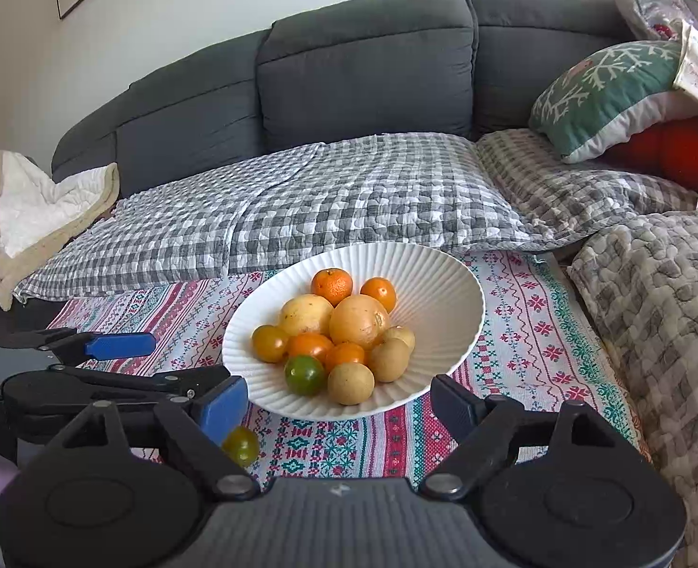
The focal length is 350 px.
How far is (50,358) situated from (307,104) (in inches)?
33.23

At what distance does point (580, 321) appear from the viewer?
0.255 metres

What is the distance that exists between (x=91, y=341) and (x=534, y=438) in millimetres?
241

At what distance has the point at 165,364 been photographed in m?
0.318

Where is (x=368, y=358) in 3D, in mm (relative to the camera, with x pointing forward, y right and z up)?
(230, 13, -49)

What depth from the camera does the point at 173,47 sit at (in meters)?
0.992

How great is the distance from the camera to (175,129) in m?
0.937

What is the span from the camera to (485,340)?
0.269 metres

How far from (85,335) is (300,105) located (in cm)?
81.5

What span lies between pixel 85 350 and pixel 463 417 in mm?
220

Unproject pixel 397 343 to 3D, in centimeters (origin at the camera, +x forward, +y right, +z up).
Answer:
(22.5, 3.1, -3.8)

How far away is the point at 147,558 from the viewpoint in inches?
1.27

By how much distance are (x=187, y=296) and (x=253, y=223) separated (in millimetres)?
131

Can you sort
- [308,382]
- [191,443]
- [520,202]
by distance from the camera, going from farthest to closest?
1. [520,202]
2. [308,382]
3. [191,443]

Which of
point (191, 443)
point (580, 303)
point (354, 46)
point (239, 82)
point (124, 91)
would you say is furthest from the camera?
point (124, 91)

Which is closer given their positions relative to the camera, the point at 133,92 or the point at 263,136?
the point at 263,136

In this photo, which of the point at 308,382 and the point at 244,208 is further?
the point at 244,208

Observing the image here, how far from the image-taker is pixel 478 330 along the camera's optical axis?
224mm

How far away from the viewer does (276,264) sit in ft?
1.407

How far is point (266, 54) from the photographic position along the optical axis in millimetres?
855

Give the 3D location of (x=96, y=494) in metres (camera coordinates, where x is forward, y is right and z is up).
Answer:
(0.042, -0.044, -0.036)

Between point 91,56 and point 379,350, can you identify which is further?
point 91,56

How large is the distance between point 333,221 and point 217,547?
0.397 meters
